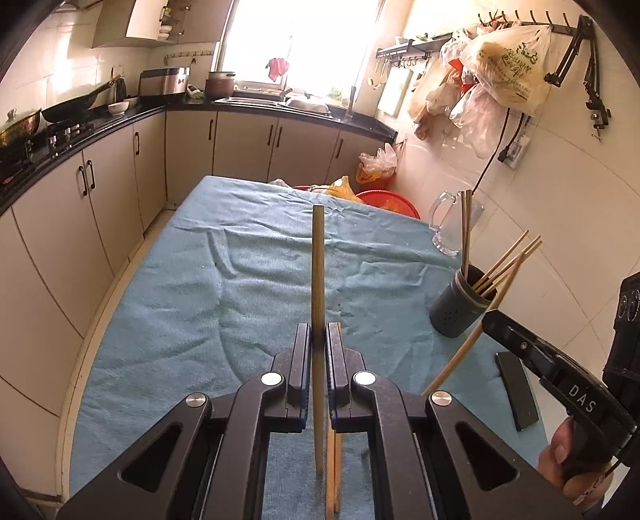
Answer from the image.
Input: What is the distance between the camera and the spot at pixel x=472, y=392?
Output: 11.1 inches.
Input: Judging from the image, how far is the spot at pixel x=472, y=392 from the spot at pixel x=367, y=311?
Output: 8.5 inches.
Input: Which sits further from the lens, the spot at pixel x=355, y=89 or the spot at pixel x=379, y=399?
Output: The spot at pixel x=355, y=89.
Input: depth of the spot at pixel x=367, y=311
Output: 14.0 inches.
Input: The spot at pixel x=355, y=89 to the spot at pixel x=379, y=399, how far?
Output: 78.6 inches.
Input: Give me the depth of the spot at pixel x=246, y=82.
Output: 58.3 inches.
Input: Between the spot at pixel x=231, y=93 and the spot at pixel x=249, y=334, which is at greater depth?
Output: The spot at pixel x=231, y=93.
